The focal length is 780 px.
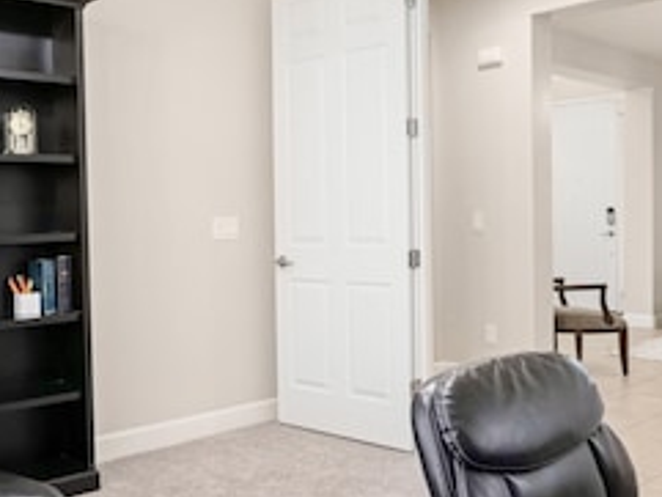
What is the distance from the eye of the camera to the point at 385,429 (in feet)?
12.7

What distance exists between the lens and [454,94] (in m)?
5.51

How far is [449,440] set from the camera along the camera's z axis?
4.32 ft

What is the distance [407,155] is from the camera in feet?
12.3

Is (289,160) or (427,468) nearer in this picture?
(427,468)

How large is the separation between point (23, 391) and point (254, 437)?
1.24m

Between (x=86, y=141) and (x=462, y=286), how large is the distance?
2.89 meters

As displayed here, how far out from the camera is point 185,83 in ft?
13.4

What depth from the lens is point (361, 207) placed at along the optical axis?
12.9ft

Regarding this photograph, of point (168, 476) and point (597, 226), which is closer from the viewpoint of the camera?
point (168, 476)

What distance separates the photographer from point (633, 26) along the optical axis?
6.41 meters

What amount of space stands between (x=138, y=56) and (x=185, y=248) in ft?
3.31

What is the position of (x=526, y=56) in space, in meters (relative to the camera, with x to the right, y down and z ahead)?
(1.29, -1.28, 5.09)

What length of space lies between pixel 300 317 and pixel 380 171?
37.4 inches

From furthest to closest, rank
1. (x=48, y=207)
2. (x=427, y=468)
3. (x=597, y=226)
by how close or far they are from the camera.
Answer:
(x=597, y=226) > (x=48, y=207) > (x=427, y=468)

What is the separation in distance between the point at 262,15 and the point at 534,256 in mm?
2295

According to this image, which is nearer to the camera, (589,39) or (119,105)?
(119,105)

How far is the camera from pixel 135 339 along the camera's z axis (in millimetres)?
3934

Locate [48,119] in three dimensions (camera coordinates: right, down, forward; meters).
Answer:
(-1.27, -0.59, 3.53)

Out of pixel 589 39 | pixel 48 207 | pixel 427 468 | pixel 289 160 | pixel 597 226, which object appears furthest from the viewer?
pixel 597 226

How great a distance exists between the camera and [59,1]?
3254 mm

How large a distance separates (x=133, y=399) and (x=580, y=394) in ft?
9.29

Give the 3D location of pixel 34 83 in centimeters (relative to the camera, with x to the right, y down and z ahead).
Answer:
(-130, -73, 342)
